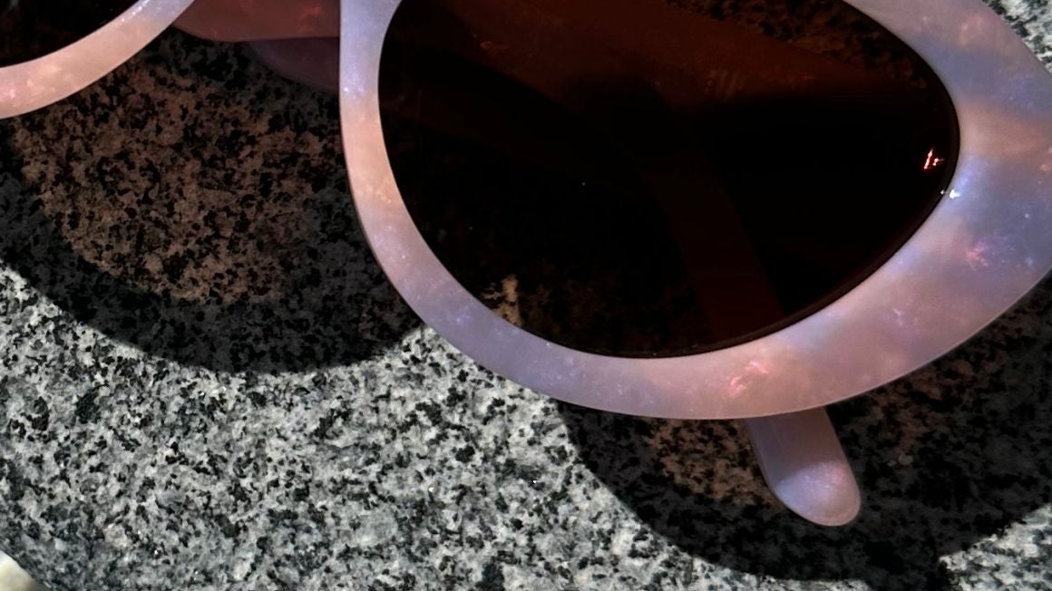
please estimate depth for the dark tinted lens @ <652, 138>
(A) 0.169 m (B) 0.089 m (C) 0.323 m
Answer: (A)
